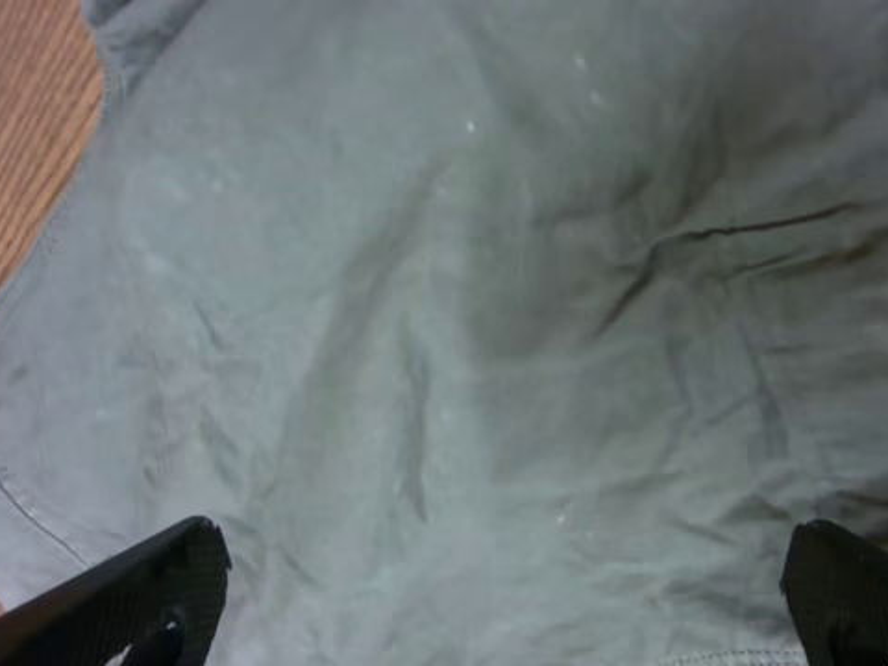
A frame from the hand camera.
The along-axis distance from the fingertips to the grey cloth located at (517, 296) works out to 0.119 m.
